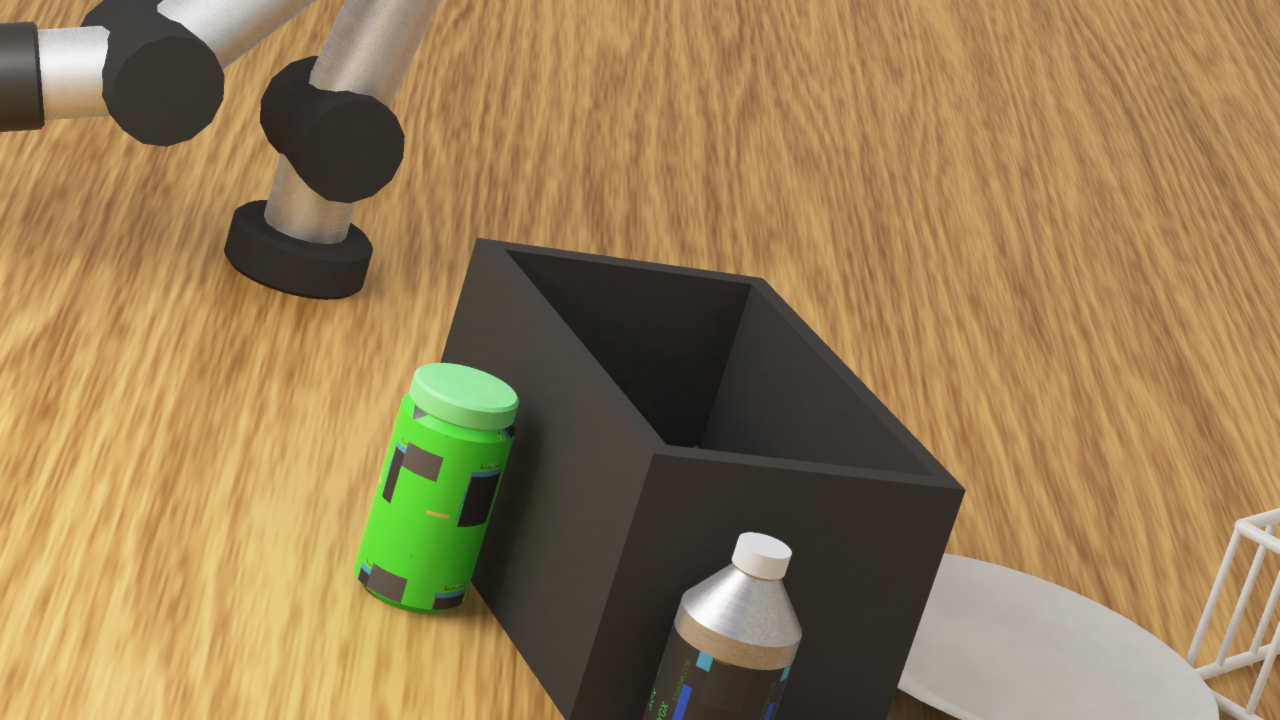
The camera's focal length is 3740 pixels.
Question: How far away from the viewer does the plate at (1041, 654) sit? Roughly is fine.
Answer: ~8 ft

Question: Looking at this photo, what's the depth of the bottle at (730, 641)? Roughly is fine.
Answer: ~7 ft

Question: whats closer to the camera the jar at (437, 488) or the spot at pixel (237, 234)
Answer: The jar at (437, 488)

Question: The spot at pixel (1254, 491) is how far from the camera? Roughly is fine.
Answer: ~9 ft

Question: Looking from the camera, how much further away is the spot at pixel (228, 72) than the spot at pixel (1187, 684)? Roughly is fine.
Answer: ~2 ft

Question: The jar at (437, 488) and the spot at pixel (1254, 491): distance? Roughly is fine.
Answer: ~3 ft

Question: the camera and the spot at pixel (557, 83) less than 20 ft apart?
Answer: Yes

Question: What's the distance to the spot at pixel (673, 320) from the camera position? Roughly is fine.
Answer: ~8 ft

